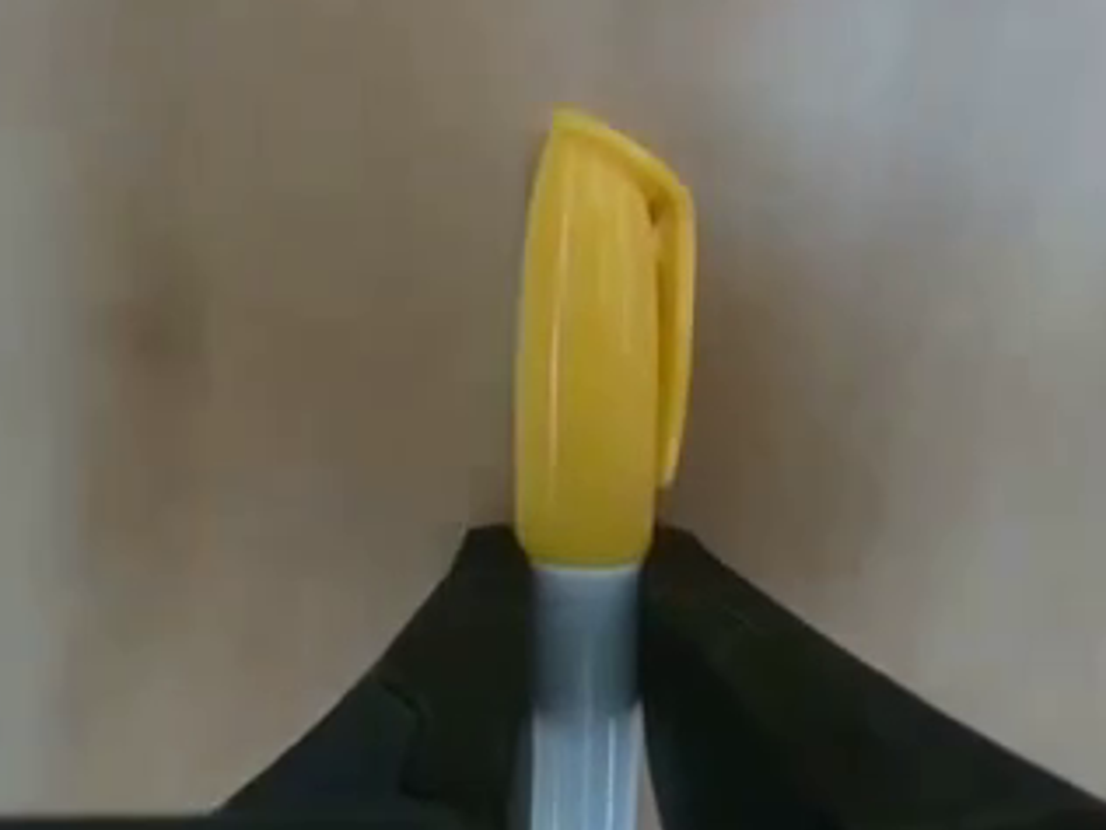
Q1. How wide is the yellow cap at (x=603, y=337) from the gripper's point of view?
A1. 0.015 m

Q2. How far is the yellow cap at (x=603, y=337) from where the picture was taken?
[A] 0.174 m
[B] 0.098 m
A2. [B] 0.098 m

